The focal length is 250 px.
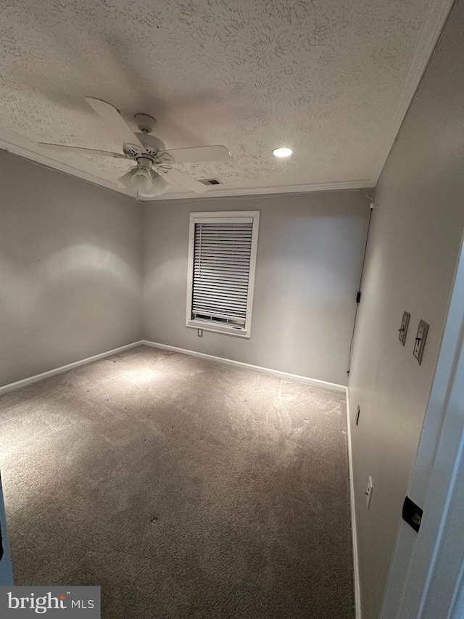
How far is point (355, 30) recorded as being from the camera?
107 cm

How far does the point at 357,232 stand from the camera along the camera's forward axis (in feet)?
9.49

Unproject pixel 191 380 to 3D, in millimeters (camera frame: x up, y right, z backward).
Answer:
(-913, -526, -3250)

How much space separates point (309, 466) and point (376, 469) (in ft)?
2.97

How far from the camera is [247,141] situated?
2076mm

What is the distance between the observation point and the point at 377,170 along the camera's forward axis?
7.88 ft

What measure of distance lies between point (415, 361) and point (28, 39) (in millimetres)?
2216

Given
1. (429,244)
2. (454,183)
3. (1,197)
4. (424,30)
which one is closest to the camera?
(454,183)

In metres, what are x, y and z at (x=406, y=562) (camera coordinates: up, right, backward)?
(-0.59, 0.40, -0.59)

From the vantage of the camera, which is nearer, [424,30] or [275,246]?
[424,30]

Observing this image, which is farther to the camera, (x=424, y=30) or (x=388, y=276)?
(x=388, y=276)

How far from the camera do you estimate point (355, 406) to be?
7.18 ft

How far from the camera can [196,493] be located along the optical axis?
1638 millimetres

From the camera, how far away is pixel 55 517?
1.43 metres

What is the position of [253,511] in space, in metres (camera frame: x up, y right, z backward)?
(-1.23, 0.13, -1.54)

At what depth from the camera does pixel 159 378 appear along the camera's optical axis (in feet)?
10.7

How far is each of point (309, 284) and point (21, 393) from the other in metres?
3.48

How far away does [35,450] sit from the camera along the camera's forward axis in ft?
6.29

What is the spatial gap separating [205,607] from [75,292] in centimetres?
328

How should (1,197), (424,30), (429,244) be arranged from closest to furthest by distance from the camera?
(429,244), (424,30), (1,197)

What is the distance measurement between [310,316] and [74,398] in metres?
2.85

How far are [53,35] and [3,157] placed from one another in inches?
72.1
